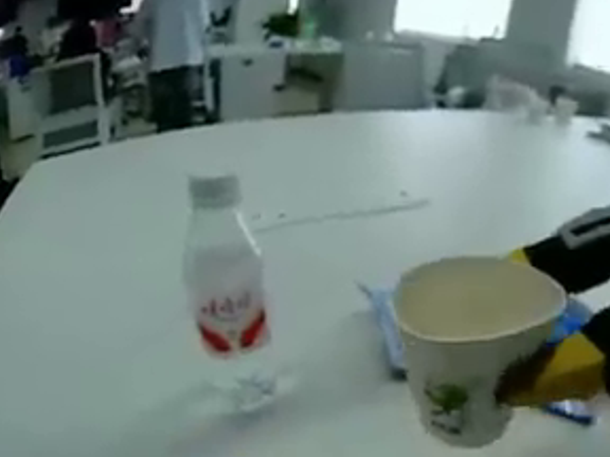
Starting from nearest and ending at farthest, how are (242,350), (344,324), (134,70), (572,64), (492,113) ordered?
(242,350) → (344,324) → (492,113) → (572,64) → (134,70)

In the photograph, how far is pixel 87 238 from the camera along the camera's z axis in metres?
0.597

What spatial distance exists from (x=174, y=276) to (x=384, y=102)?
192.6 cm

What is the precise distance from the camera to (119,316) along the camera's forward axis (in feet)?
1.436

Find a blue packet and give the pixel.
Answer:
[386,331]

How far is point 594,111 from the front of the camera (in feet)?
7.698

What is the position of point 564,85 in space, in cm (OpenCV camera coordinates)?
(158.9, -98.9, 245.5)

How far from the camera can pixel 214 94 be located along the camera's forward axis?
312.4 centimetres

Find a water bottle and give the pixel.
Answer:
(229,314)

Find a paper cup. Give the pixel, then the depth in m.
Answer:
[471, 348], 0.163 m

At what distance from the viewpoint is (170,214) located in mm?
648

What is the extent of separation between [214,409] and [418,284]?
20.7 cm

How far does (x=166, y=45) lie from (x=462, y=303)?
9.165ft

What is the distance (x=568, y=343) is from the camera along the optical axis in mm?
163

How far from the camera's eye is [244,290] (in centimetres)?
27.9

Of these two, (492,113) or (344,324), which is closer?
(344,324)

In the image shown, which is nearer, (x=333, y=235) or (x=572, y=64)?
(x=333, y=235)

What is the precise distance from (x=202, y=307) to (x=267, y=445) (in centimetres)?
10.8

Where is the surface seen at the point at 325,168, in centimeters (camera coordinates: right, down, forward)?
(3.3, -10.6, 79.7)

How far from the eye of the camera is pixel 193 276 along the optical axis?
0.890 ft
